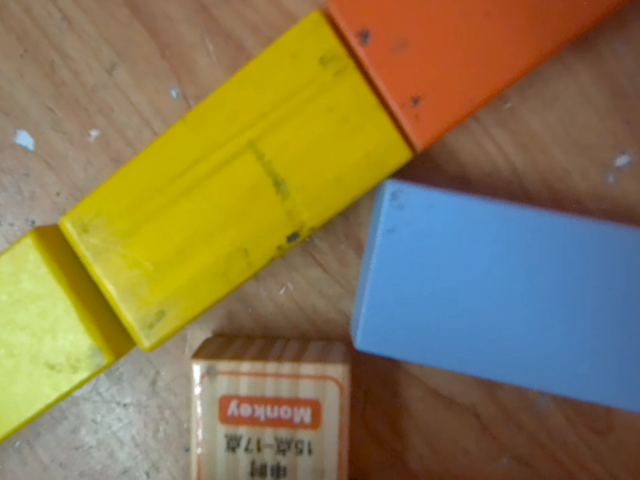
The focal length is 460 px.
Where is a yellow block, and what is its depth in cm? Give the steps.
Position in the image: (291, 141)
Edges: (97, 281), (366, 82)
Size in pixels = √((366 - 97)² + (281 - 82)²) = 335 px
Real size ≈ 5.9 cm
Depth = focal length · real size / size in pixels = 460 · 5.9 / 335 = 8.1 cm
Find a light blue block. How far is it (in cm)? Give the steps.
Position in the image: (572, 306)
Edges: (535, 389), (571, 215)
Size in pixels = √((571 - 535)² + (389 - 215)²) = 178 px
Real size ≈ 2.8 cm
Depth = focal length · real size / size in pixels = 460 · 2.8 / 178 = 7.2 cm
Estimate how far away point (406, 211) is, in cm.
7.9
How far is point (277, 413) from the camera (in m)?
0.082
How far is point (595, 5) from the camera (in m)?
0.072
